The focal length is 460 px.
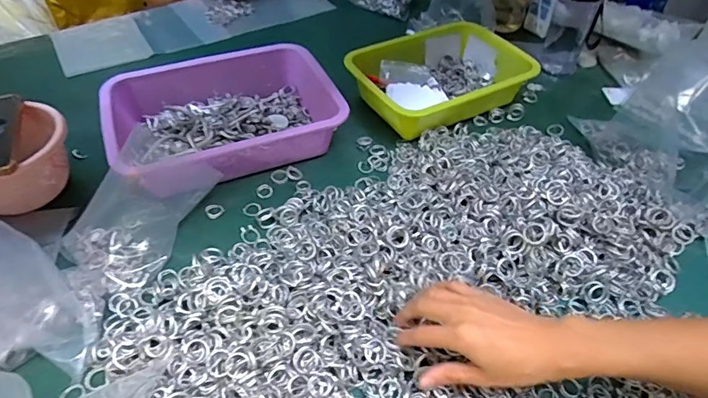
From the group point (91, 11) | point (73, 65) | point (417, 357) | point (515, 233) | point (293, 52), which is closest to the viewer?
point (417, 357)

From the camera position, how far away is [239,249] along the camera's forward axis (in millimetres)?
543

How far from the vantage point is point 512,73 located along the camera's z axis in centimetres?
75.8

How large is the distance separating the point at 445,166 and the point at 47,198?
0.51m

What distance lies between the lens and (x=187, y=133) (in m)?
0.62

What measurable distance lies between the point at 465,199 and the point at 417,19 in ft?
1.74

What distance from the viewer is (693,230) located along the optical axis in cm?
56.1

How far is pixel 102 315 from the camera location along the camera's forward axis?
1.561 feet

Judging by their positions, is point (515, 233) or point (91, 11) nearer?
point (515, 233)

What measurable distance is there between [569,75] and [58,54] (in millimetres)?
910

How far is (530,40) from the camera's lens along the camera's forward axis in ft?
3.09

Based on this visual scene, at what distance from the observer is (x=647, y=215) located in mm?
555

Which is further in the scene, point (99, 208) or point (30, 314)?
point (99, 208)

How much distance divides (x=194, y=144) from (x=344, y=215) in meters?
0.23

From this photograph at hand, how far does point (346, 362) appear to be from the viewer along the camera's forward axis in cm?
43.2

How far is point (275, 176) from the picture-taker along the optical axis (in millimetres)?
635

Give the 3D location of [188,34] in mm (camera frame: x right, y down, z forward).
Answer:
(-320, -317, 892)

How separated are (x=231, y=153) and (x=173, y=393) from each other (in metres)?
0.30

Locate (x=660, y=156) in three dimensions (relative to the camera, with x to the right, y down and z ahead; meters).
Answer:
(0.435, -0.061, 0.656)

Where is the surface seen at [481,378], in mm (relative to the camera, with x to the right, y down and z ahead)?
(103, 145, 372)

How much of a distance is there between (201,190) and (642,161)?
0.59 metres

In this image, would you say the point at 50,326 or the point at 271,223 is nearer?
the point at 50,326

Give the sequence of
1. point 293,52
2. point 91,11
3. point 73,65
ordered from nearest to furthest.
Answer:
point 293,52 < point 73,65 < point 91,11
